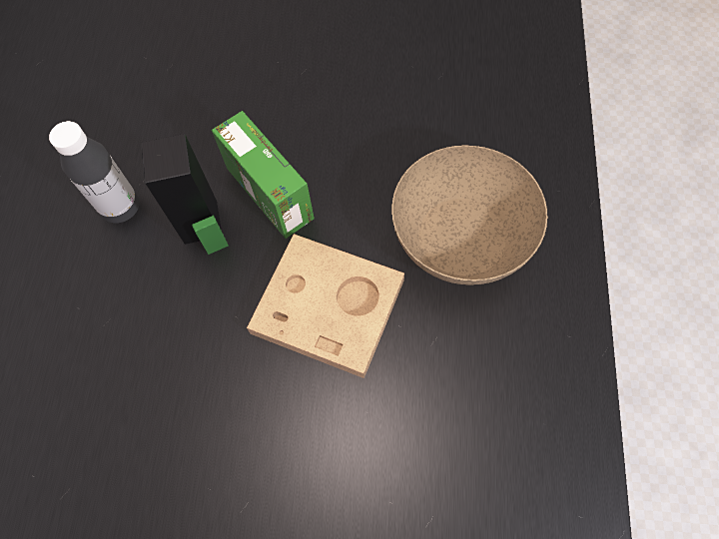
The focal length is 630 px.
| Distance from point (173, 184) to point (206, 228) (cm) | 7 cm |
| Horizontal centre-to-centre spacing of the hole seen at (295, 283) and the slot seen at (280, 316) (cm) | 4 cm |
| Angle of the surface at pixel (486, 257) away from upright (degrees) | 90 deg |
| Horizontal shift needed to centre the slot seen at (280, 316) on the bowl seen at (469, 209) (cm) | 21 cm |
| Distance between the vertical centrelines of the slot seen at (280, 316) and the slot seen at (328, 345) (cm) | 6 cm |
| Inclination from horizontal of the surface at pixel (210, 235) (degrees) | 90 deg |
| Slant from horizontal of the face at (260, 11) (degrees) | 0 deg |
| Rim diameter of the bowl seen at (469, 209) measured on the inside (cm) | 15 cm |
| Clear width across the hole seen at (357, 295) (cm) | 4 cm |
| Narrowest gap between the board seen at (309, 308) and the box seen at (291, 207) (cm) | 1 cm |
